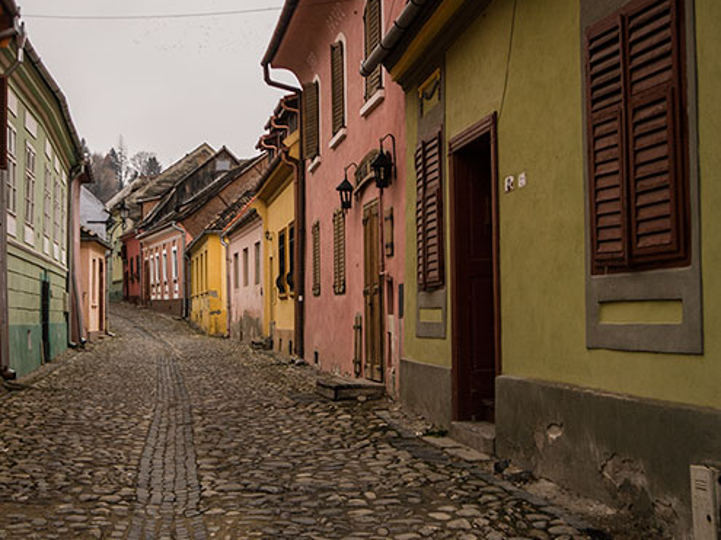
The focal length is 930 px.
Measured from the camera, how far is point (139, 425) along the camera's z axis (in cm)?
927

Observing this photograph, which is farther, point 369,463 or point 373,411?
point 373,411

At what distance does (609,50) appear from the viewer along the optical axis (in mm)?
5327

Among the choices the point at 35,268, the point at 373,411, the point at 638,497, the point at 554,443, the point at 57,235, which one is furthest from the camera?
the point at 57,235

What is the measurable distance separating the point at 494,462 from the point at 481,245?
211 centimetres

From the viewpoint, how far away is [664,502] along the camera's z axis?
4.65m

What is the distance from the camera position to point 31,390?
12193mm

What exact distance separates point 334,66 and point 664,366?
417 inches

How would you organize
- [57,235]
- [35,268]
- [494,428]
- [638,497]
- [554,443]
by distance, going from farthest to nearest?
[57,235]
[35,268]
[494,428]
[554,443]
[638,497]

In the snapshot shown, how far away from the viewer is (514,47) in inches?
267

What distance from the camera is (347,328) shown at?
1384 centimetres

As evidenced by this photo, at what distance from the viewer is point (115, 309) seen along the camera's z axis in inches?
2078

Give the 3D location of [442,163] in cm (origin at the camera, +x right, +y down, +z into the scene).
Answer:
(74, -97, 858)

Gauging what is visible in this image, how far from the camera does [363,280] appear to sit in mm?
12613

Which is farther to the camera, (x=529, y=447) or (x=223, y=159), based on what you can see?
(x=223, y=159)

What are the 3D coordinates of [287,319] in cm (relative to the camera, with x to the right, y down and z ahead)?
(-160, 108, 2040)

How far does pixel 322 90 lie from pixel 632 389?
11402 millimetres

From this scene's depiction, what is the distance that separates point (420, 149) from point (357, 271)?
400cm

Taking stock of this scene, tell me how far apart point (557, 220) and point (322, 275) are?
10.1 meters

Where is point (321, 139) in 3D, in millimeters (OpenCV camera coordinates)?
(-674, -2234, 15837)

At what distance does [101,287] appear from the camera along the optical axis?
3157 centimetres

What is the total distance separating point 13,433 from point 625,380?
5687mm

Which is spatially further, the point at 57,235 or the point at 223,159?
the point at 223,159
